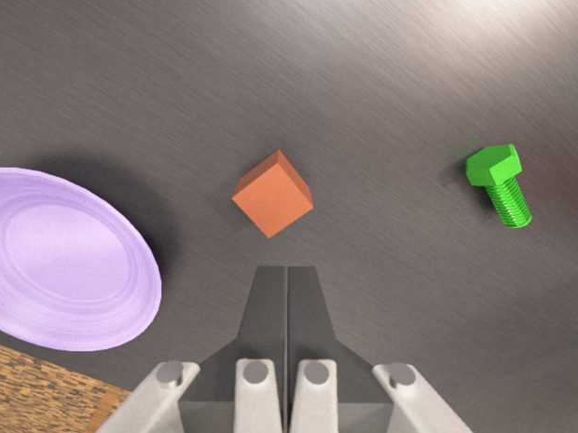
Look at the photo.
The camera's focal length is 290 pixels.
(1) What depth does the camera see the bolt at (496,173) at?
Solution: 164 mm
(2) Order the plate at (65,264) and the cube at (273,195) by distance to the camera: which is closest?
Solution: The cube
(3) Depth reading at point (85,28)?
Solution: 151 mm
